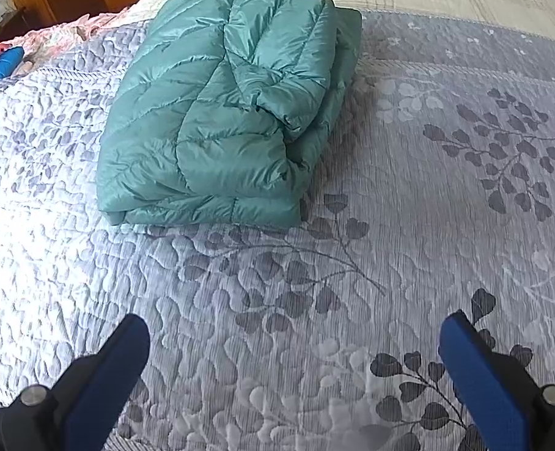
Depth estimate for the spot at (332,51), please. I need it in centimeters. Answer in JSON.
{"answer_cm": 28.7}
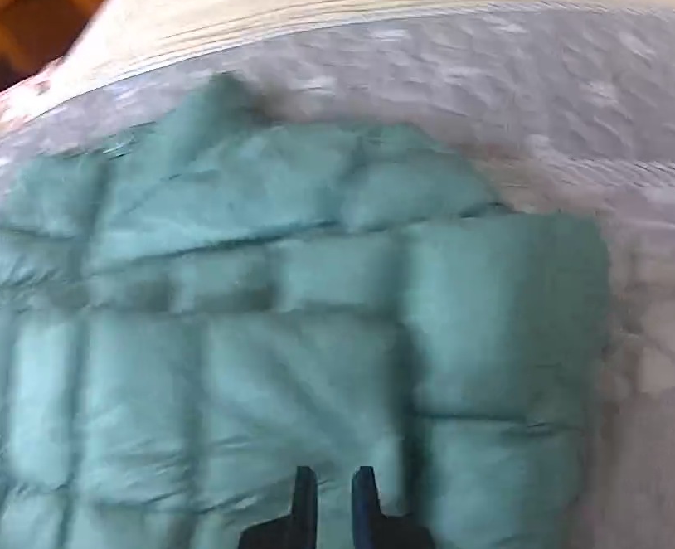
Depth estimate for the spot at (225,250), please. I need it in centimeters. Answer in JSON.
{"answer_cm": 23.2}
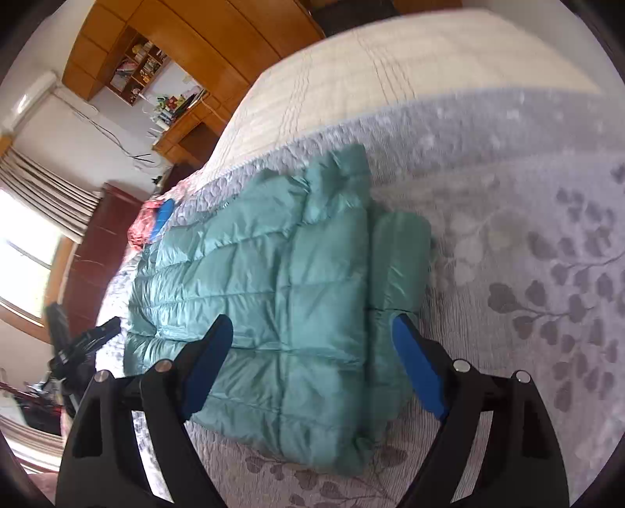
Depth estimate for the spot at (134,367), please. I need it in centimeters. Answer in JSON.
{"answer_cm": 29.0}
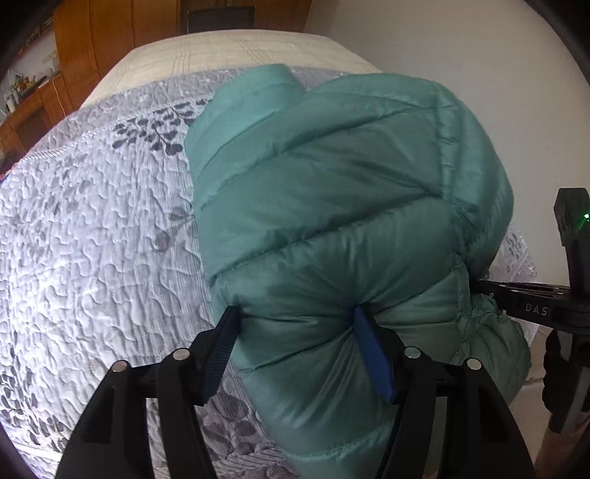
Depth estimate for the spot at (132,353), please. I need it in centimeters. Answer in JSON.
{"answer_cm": 14.1}
